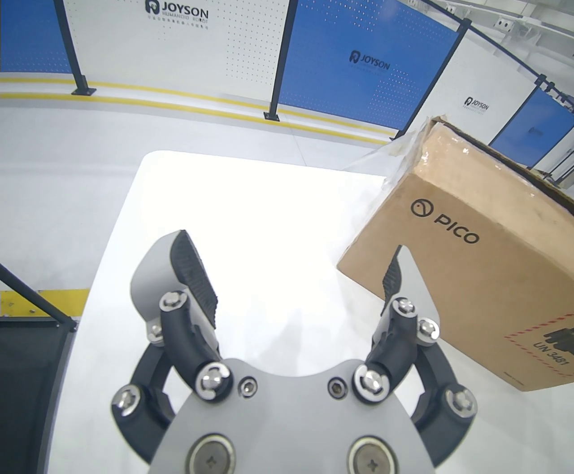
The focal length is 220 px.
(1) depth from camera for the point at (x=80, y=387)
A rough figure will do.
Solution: 16 centimetres.
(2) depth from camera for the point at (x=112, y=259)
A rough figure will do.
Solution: 23 centimetres.
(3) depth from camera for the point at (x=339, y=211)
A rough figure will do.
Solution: 39 centimetres.
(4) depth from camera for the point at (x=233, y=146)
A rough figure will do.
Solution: 157 centimetres.
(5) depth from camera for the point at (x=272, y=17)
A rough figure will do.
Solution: 146 centimetres.
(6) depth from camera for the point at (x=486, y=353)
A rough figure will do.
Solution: 24 centimetres.
